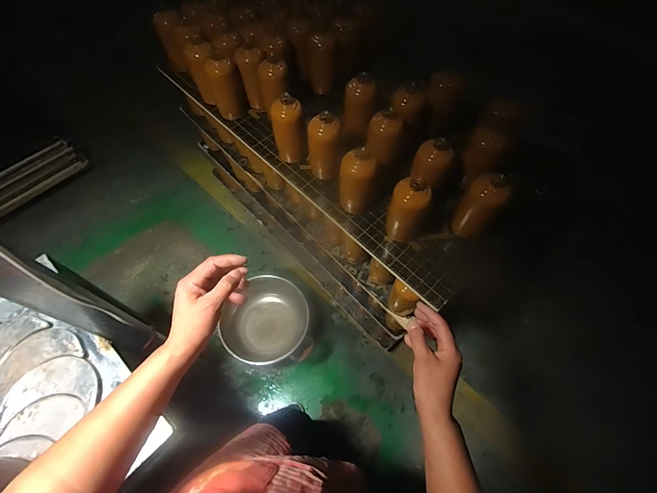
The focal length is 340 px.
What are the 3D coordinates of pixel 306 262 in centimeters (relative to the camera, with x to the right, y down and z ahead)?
(-9.5, 6.8, 145.6)

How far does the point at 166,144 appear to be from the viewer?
1912 mm

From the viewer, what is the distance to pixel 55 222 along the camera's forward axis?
170.6 cm

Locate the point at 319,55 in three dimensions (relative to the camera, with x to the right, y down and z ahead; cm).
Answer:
(-2.6, -56.8, 100.5)

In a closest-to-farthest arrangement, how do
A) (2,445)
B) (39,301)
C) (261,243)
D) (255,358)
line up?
(2,445), (39,301), (255,358), (261,243)

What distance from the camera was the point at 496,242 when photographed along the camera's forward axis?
1.351 m

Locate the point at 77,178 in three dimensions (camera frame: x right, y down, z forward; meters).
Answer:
(-1.287, -0.349, 1.734)

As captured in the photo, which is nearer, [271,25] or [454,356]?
[454,356]

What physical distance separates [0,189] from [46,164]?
0.669ft

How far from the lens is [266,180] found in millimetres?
1158

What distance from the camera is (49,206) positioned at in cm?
167.5

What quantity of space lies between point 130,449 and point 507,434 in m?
1.320

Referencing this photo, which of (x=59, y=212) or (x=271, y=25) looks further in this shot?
(x=59, y=212)

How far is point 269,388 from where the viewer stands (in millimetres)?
1303

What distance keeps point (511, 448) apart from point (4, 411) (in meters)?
1.463

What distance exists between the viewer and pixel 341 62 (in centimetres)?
103.3

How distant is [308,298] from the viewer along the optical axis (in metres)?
1.458

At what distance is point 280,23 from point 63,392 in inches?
42.04

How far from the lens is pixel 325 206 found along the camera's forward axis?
88.3 centimetres

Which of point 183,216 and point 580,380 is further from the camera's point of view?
point 183,216

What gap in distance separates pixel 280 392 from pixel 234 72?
3.633 ft

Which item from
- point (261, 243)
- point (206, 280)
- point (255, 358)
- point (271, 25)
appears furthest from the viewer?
point (261, 243)

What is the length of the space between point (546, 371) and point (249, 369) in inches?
41.89
